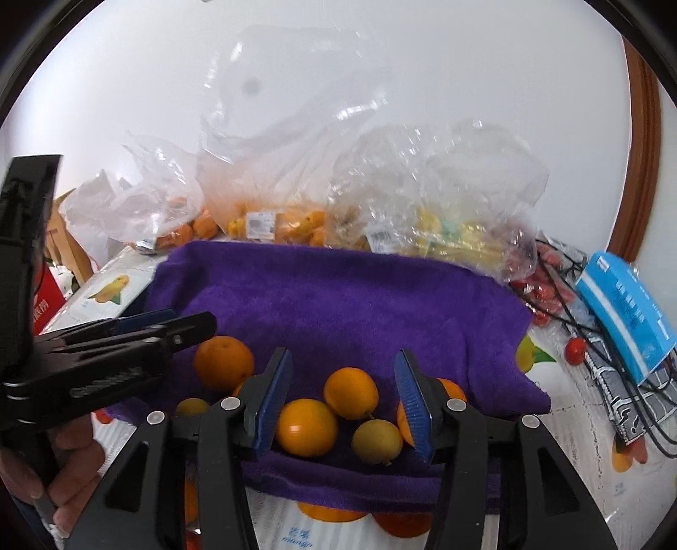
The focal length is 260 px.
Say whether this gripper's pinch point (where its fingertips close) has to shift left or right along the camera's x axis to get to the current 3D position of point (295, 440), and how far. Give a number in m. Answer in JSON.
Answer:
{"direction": "left", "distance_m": 0.027}

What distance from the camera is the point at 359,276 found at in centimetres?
26.1

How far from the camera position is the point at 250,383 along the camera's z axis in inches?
3.36

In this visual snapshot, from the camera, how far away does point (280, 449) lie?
0.414 ft

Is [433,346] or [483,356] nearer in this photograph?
[483,356]

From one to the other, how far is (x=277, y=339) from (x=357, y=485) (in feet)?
0.45

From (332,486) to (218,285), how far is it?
237 millimetres

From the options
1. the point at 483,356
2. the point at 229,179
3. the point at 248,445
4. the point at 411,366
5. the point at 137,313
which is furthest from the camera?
the point at 229,179

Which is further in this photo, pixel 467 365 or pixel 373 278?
pixel 373 278

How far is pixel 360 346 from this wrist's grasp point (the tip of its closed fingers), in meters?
0.08

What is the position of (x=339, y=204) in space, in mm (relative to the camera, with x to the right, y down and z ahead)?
(-5, -91, 274)

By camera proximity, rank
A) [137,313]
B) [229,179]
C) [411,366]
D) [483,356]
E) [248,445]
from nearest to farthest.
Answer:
[248,445], [411,366], [483,356], [137,313], [229,179]

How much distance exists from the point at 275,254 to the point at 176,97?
0.43 m

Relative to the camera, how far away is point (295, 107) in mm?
226

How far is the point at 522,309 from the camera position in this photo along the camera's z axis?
0.21 meters

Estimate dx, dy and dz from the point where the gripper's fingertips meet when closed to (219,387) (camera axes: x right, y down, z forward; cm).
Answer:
(-8.4, 3.0, 2.2)

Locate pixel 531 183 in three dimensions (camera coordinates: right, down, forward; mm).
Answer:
(140, -78, 146)

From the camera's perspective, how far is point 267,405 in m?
0.08

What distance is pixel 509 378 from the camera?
0.446 ft

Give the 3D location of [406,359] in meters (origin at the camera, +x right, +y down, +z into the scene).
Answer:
(0.025, 0.029, 0.101)

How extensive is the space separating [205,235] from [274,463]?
1.175 ft

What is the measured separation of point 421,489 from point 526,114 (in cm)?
47.4

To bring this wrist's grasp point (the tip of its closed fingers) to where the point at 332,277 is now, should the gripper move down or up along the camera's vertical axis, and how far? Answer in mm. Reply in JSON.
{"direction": "up", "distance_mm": 47}

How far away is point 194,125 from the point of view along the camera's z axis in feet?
1.21

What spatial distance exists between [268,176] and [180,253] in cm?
13.6

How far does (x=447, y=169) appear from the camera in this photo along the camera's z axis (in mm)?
189

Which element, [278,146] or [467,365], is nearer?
[467,365]
